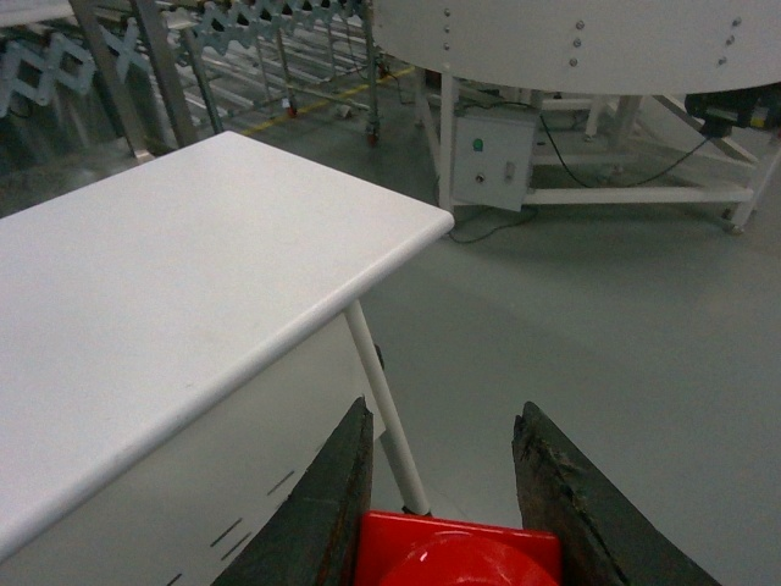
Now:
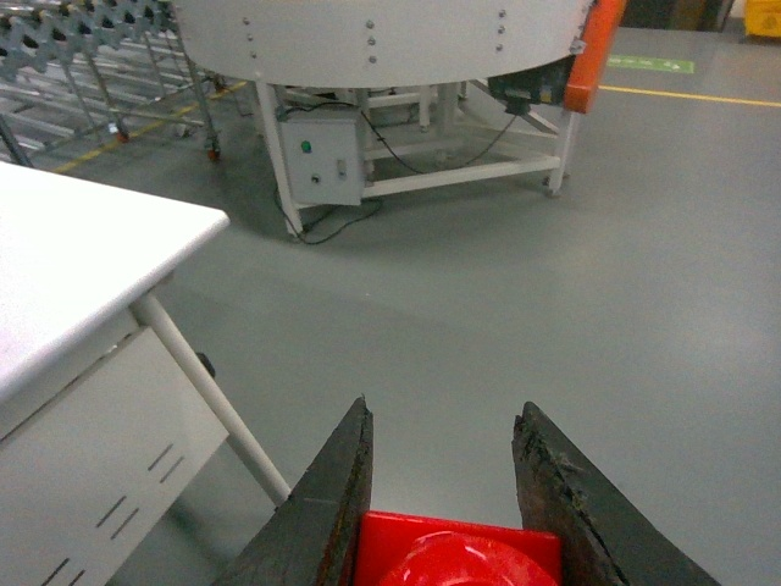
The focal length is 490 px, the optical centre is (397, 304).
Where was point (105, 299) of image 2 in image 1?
[339, 290]
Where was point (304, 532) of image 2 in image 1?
on the gripper
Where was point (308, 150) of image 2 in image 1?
[479, 148]
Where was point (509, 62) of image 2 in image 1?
[729, 78]
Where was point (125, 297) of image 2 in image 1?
[355, 289]
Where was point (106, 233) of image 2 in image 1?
[334, 219]
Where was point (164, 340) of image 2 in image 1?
[351, 328]
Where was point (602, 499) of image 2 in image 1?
on the gripper
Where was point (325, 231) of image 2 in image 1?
[475, 231]
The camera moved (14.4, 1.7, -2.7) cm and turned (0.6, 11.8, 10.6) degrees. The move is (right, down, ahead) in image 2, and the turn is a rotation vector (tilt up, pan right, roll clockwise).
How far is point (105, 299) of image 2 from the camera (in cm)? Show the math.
Same point in image 1: (339, 290)
Lens distortion: small
Corrected for the turn = (339, 290) rotated by (-0.6, -11.8, -10.6) degrees = (232, 316)
Parallax in x = 232 - 105 = 127 px
Pixels from centre = 232 - 397 = -165 px
Depth = (focal length * move right - pixels from centre * move ahead) / parallax = (490 * 14.4 - (-165) * (-2.7)) / 127 = (7056 - 445.5) / 127 = 6610.5 / 127 = 52.1 cm
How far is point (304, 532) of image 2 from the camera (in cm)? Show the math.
Same point in image 1: it moves with the camera, so can't triangulate
Depth by eye ~ 6.5 cm
